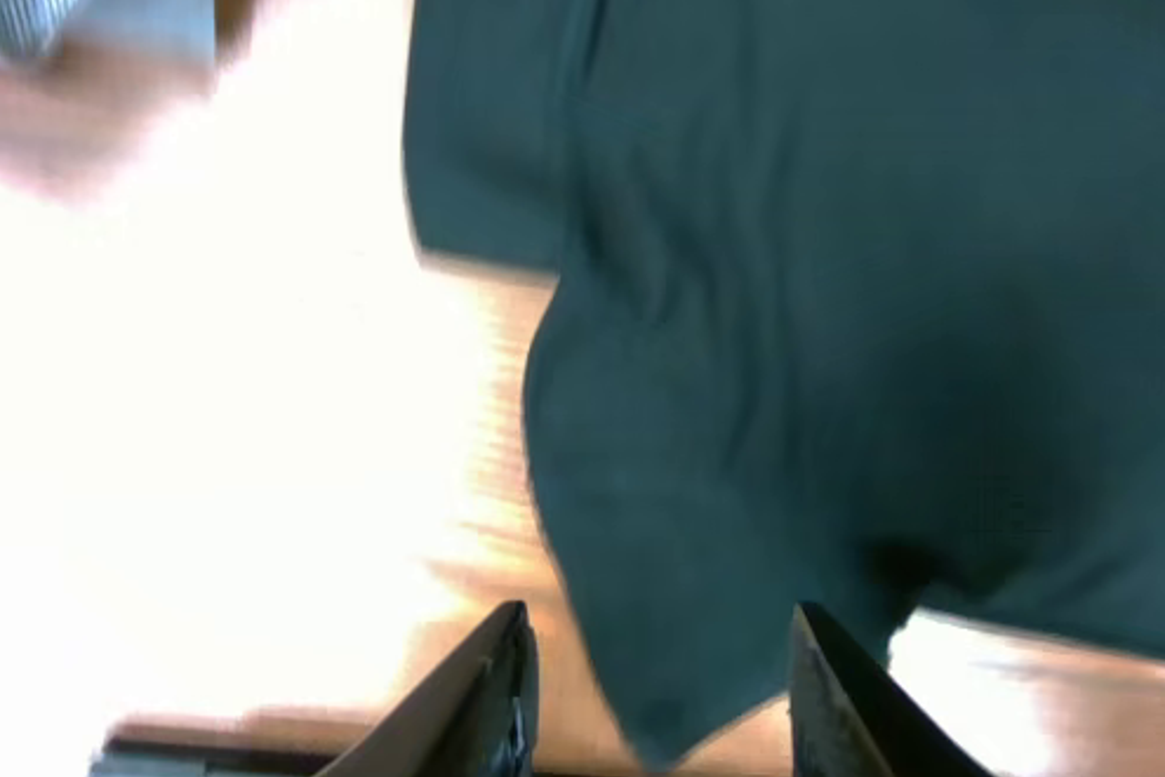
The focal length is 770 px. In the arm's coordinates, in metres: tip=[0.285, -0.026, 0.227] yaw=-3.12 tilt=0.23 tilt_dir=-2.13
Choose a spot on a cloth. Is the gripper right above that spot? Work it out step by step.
Cloth: pixel (961, 198)
Going straight down, the gripper lands at: (591, 301)
Error right in the picture ≈ 0.163 m
Error up in the picture ≈ 0.044 m
Picture right, in the arm's axes = (cos(yaw), sin(yaw)) = (cos(-3.12), sin(-3.12)) = (-1.000, -0.022)
Picture up, in the arm's axes = (-sin(yaw), cos(yaw)) = (0.022, -1.000)
Move = error right * picture right + error up * picture up = 0.163 * (-1.000, -0.022) + 0.044 * (0.022, -1.000) = (-0.162, -0.048) m
New position = tip + move = (0.285, -0.026) + (-0.162, -0.048) = (0.123, -0.074) m
Distance to move = sqrt((-0.162)^2 + (-0.048)^2) = 0.169 m
Lined up (within 0.02 m)? 0.169 >= 0.02, so no
